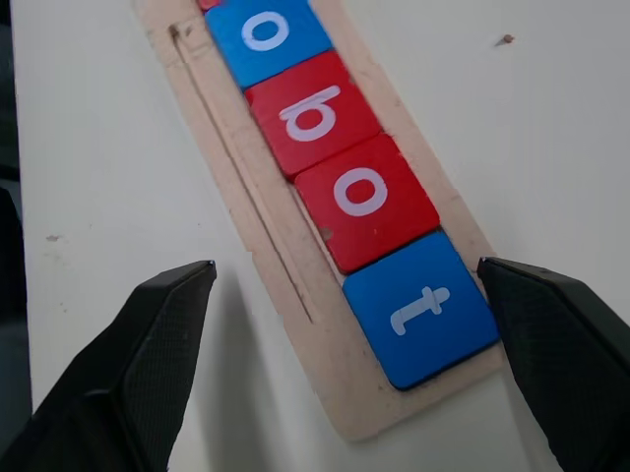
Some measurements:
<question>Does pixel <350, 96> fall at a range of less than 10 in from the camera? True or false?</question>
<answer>True</answer>
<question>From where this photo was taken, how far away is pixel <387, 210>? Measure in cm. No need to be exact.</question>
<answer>Roughly 10 cm</answer>
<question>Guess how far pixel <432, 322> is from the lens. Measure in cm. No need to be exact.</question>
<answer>Roughly 10 cm</answer>
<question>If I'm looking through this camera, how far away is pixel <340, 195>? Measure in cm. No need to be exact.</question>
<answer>Roughly 11 cm</answer>
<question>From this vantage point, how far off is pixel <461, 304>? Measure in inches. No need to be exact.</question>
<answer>Roughly 4 in</answer>
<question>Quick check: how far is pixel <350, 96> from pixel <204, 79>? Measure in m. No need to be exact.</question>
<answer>Roughly 0.05 m</answer>
